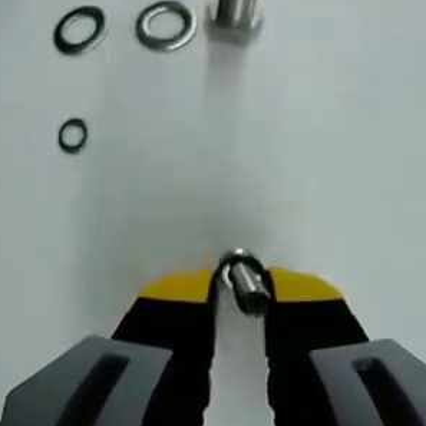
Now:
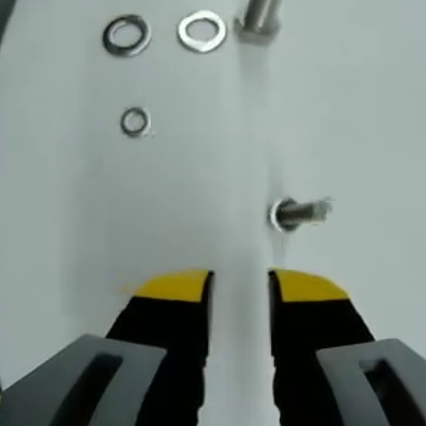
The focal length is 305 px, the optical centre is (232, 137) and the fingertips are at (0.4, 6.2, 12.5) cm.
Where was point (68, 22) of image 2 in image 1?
[27, 15]
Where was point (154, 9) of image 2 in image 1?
[116, 1]
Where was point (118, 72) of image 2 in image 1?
[66, 70]
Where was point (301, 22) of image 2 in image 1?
[291, 15]
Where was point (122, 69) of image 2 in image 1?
[72, 67]
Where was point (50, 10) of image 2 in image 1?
[13, 2]
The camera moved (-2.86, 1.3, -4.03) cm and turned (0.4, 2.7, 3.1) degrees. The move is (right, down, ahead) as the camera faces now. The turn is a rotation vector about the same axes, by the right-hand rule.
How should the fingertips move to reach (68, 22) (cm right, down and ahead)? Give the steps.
Match in image 1: (27, 15)
Lens distortion: too large to triangulate
Depth by eye ≈ 20.0 cm
Right of the camera ≈ -12.8 cm
Down from the camera ≈ -9.0 cm
From the fingertips = (right, down, depth) - fingertips = (-12.8, -9.0, 20.0) - (0.4, 6.2, 12.5) = (-13.2, -15.2, 7.5) cm
Between the fingers? no
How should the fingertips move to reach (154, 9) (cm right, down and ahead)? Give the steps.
Match in image 1: (116, 1)
Lens distortion: too large to triangulate
Depth by eye ≈ 21.0 cm
Right of the camera ≈ -5.9 cm
Down from the camera ≈ -9.7 cm
From the fingertips = (right, down, depth) - fingertips = (-5.9, -9.7, 21.0) - (0.4, 6.2, 12.5) = (-6.3, -15.9, 8.5) cm
Between the fingers? no
